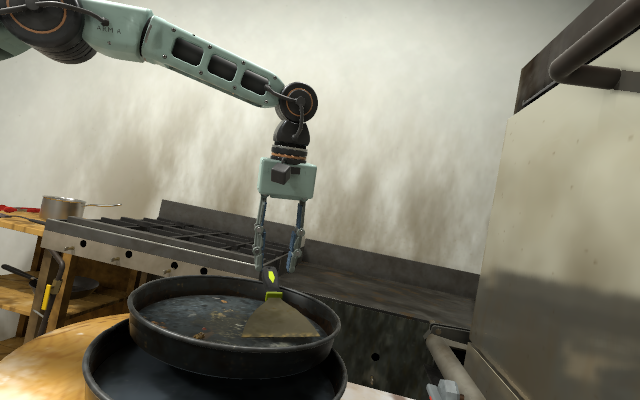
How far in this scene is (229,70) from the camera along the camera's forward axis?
0.50m

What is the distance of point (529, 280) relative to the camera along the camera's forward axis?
1.168 feet

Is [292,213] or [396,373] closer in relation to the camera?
[396,373]

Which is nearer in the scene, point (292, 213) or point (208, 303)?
point (208, 303)

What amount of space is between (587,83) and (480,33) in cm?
168.2

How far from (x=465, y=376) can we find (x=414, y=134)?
4.676ft

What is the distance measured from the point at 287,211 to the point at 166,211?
0.68 m

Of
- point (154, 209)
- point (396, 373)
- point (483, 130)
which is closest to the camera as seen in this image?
point (396, 373)

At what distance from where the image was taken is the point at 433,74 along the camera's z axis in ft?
5.51

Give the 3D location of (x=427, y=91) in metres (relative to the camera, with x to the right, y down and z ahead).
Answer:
(0.561, -0.567, 1.679)

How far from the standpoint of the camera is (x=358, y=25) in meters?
1.75

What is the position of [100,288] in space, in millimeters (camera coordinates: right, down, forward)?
(-1201, 484, 1759)

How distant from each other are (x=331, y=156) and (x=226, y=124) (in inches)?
24.55

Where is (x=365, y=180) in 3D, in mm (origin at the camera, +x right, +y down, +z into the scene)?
(239, -103, 1691)

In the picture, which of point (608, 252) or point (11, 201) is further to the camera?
point (11, 201)

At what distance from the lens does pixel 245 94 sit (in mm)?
503

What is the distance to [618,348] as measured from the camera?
0.23 meters

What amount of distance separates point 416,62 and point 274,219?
1.12 meters

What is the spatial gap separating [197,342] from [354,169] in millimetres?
1422

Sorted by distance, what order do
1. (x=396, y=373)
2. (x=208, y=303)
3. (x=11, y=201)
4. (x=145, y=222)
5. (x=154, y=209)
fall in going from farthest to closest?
(x=11, y=201), (x=154, y=209), (x=145, y=222), (x=396, y=373), (x=208, y=303)

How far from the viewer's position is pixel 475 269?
1.60 meters

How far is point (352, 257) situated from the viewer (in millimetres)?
1645

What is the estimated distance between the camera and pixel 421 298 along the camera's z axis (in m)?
1.33
